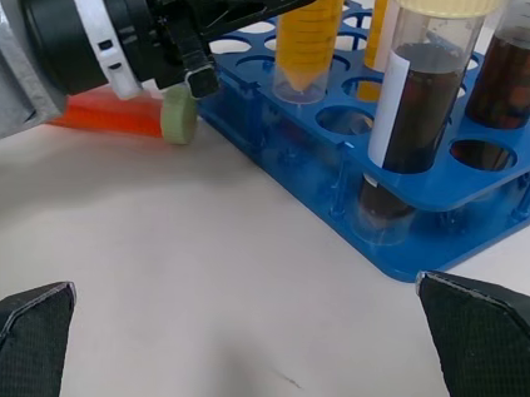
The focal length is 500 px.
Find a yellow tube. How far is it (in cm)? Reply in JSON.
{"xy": [306, 29], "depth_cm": 23.2}
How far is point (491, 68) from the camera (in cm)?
22.2
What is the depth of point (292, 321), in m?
0.202
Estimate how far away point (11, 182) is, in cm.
27.7
